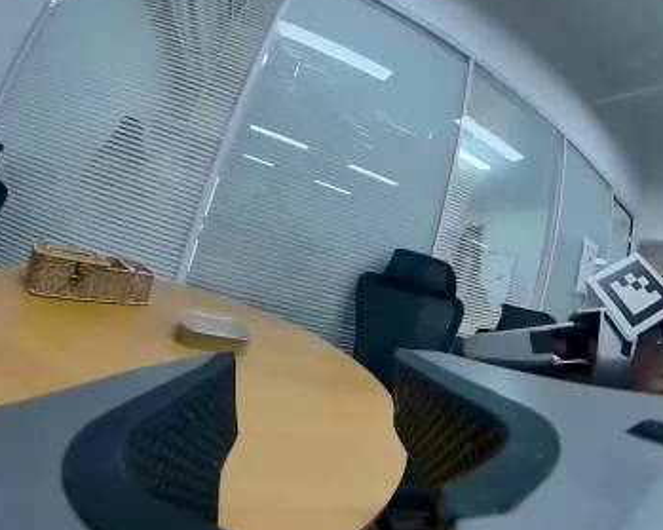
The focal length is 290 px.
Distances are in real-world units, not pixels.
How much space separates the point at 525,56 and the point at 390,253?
2.009 m

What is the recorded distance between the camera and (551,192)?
1882 mm

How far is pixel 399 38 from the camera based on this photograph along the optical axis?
1.280 metres

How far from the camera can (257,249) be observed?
3.970 feet

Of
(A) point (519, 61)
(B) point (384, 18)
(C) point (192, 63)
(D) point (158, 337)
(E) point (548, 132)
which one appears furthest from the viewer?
(E) point (548, 132)

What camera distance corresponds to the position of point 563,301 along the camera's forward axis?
2105 millimetres

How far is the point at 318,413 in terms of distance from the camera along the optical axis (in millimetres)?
557

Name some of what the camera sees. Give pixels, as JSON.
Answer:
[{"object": "table", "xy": [19, 356]}]

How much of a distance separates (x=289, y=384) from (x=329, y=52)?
1.417 meters

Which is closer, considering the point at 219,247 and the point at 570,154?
the point at 219,247

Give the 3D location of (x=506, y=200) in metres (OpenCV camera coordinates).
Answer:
(1.153, -0.392, 1.690)

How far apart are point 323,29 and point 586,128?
8.720 ft

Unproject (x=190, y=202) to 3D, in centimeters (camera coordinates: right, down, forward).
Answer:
(-57.5, -24.4, 107.5)

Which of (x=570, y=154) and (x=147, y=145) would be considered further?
(x=570, y=154)

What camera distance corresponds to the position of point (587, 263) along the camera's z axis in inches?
86.22

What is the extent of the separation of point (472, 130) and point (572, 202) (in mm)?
1342

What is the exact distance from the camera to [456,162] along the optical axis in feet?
4.931

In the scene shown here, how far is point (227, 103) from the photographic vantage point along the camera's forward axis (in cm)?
105.6
